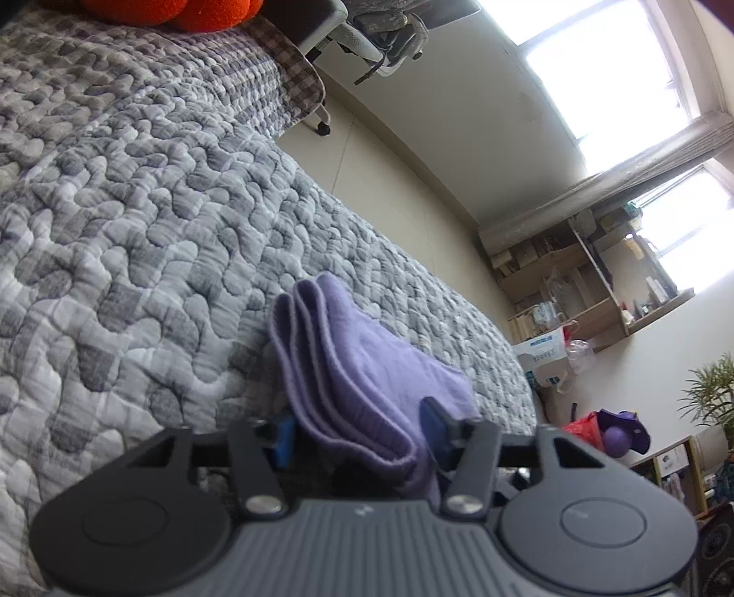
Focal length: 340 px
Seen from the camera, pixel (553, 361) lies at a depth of 64 in.
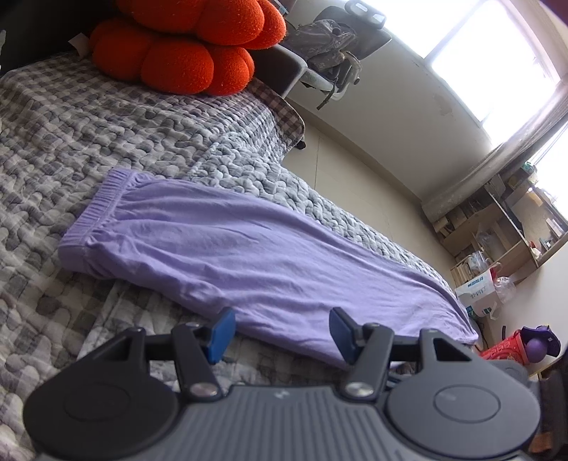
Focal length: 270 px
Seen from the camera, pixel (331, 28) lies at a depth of 44 in.
